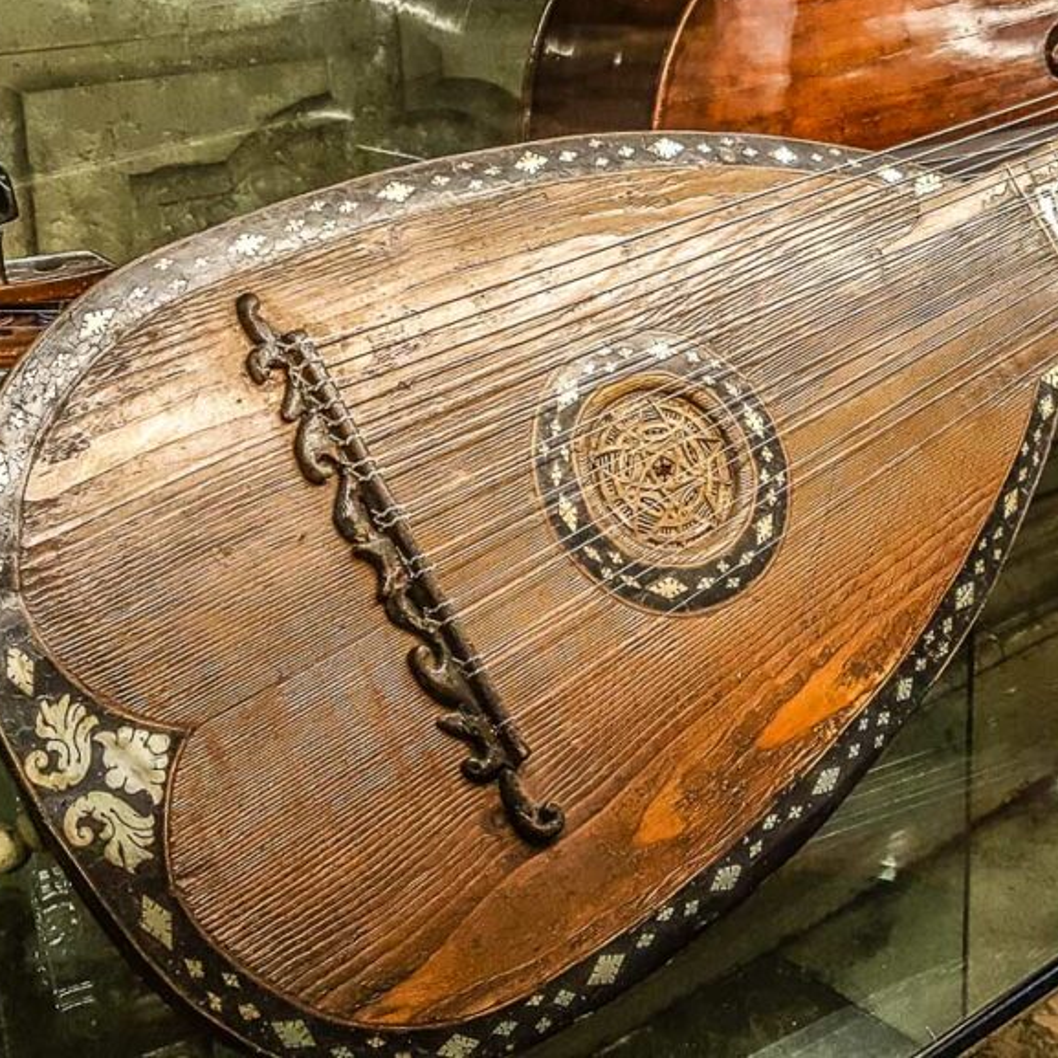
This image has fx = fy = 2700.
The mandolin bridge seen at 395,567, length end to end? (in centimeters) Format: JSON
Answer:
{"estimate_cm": 25.4}
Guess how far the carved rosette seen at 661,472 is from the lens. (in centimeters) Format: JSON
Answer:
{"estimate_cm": 117.5}
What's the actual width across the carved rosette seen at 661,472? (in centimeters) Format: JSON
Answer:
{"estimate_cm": 12.3}
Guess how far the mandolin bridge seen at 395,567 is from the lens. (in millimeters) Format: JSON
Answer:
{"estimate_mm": 1098}
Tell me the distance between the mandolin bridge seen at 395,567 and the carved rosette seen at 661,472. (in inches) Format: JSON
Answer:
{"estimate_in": 5.2}
